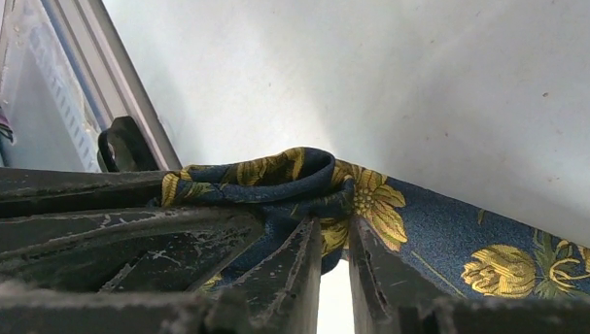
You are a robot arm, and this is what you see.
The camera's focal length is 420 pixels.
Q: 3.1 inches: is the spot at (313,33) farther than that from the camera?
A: Yep
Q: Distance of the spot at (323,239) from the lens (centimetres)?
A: It's about 14.4 centimetres away.
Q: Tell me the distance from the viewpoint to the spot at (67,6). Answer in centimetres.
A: Depth: 36.2 centimetres.
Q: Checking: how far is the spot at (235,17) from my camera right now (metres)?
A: That's 0.224 metres.
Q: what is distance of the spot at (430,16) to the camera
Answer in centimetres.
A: The camera is 15.1 centimetres from the spot at (430,16).
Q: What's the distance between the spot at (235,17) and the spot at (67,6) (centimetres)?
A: Roughly 21.4 centimetres.
